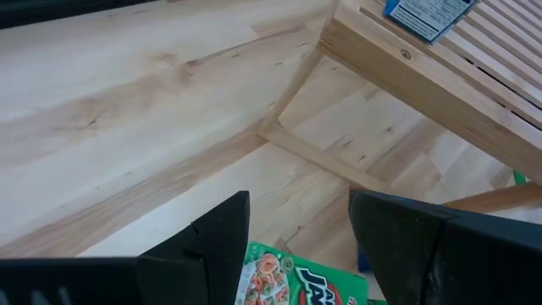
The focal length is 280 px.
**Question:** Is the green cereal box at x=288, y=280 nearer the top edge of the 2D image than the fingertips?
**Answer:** No.

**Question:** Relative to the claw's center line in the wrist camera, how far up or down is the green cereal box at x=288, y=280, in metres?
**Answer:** Should be 0.12m down.

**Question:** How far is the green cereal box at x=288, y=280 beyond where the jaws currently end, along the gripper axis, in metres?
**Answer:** About 0.08m, forward only.

